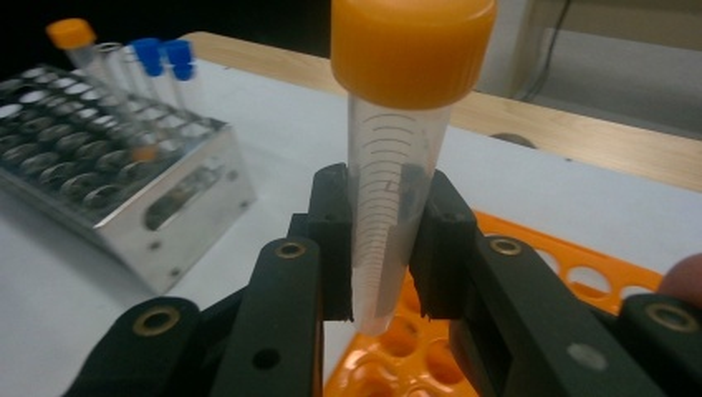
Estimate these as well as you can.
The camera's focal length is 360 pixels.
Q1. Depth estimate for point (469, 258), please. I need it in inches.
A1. 3 inches.

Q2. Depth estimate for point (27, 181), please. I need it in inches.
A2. 9 inches.

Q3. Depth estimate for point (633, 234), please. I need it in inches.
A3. 9 inches.

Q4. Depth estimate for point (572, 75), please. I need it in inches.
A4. 65 inches.

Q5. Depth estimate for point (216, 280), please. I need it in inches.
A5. 10 inches.

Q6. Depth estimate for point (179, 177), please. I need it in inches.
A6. 9 inches.

